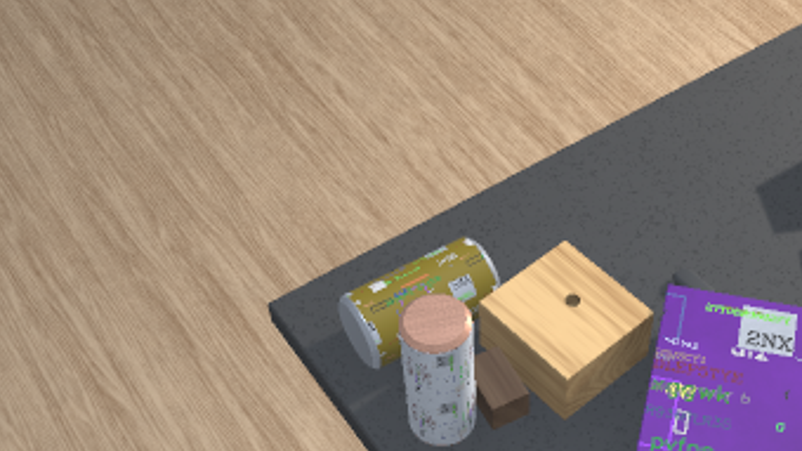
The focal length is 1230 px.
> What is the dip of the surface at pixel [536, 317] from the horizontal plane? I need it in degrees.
0
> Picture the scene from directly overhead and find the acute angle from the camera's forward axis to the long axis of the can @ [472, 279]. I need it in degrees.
65
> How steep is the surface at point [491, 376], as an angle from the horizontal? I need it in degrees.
1
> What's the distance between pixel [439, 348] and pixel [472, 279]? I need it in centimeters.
14
